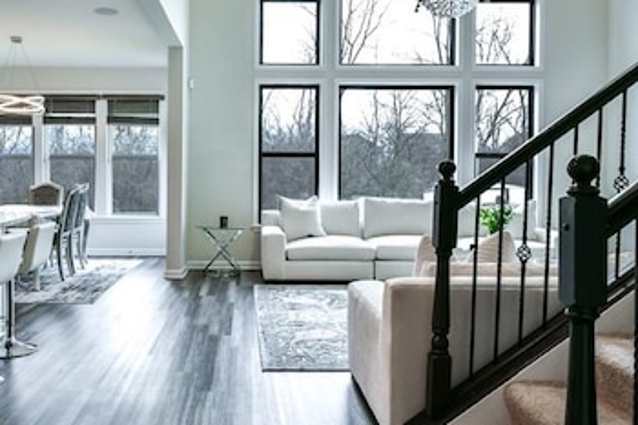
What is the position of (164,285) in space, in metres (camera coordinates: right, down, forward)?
(-1.67, 0.78, 6.42)

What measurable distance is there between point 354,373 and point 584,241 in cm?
220

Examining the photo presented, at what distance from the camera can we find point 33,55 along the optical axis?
773cm

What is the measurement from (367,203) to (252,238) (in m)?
1.54

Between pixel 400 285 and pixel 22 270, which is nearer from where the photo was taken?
pixel 400 285

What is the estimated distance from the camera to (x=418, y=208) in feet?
25.0

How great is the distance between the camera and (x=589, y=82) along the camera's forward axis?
8.42 meters

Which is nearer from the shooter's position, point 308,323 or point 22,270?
point 22,270

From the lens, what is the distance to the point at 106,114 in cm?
856

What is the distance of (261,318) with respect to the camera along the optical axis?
16.7 feet

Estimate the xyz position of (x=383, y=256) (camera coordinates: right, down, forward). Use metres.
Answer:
(0.69, 0.48, 6.95)

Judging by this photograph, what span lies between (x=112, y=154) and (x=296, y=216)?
127 inches

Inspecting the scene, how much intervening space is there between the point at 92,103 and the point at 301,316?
523 centimetres

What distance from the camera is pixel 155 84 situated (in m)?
8.62

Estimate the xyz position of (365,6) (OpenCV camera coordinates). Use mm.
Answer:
(597, -2754, 8112)

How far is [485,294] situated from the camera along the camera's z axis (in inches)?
101

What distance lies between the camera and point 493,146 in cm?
838

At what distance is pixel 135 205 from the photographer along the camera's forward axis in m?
8.72

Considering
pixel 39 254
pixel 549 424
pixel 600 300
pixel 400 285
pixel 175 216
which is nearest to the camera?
pixel 600 300

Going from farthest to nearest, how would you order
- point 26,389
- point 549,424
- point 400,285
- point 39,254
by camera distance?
point 39,254 > point 26,389 > point 400,285 > point 549,424

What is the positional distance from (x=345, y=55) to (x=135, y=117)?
313 centimetres

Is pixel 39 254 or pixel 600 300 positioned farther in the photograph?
pixel 39 254

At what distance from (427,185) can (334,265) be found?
210 centimetres
